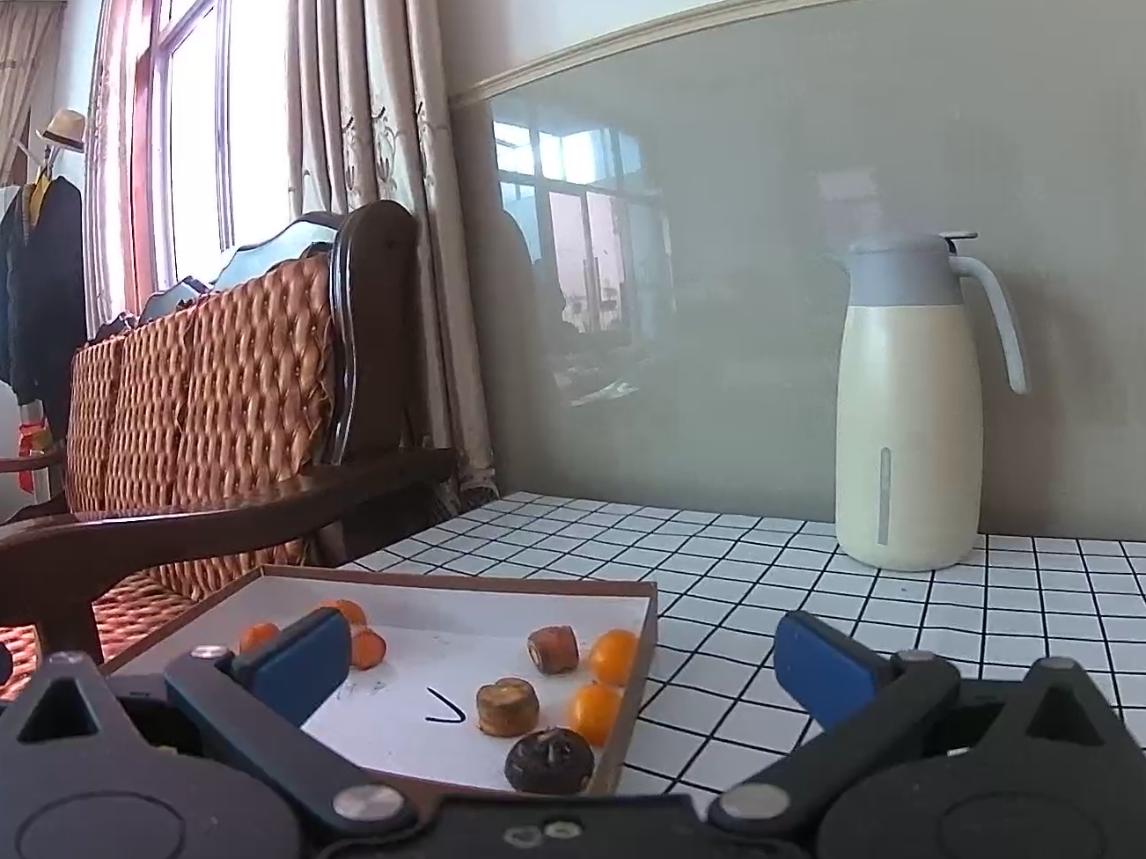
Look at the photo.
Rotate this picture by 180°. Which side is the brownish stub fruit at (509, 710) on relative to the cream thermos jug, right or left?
right
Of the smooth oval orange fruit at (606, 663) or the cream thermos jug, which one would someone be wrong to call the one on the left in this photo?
the cream thermos jug
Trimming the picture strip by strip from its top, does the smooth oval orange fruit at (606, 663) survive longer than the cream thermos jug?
yes
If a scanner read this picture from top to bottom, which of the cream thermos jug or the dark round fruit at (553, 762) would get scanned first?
the cream thermos jug
